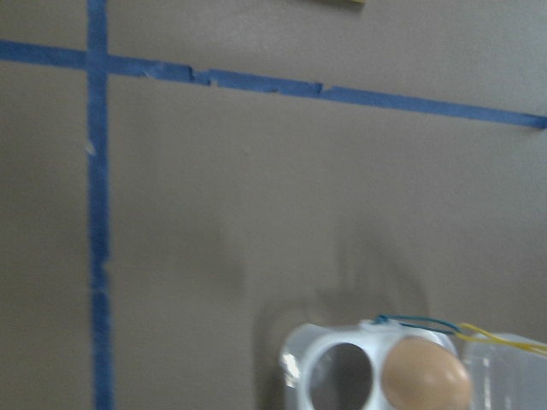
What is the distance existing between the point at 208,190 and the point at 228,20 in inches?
3.95

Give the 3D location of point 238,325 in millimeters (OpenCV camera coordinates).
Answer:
(-20, 67, 225)

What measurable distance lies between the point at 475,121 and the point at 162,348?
0.267 m

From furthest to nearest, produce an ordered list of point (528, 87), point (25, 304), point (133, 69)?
point (528, 87) → point (133, 69) → point (25, 304)

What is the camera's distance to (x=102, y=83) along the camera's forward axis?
20.6 cm

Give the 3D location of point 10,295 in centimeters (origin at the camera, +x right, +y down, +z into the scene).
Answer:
(-12.4, 4.2, 18.7)

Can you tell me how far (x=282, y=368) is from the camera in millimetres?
233

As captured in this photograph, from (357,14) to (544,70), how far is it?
182 millimetres

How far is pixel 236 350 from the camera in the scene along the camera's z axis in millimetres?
224

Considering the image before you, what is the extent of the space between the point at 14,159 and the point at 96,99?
4.9cm

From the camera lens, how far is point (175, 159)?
0.217m

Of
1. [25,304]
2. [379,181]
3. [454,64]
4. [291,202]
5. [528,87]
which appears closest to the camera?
[25,304]

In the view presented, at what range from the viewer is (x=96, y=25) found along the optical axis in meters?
0.205

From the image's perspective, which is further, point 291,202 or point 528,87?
point 528,87

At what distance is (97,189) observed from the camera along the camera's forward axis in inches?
7.97

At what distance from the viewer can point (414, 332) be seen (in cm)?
22.4

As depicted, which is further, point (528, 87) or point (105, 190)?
point (528, 87)

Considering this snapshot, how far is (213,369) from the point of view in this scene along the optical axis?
21.9cm

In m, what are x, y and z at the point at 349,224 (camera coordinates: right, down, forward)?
(0.048, 0.011, 0.254)

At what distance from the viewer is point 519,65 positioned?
0.317 m

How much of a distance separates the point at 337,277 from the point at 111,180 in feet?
0.470

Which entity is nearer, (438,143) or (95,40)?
(95,40)
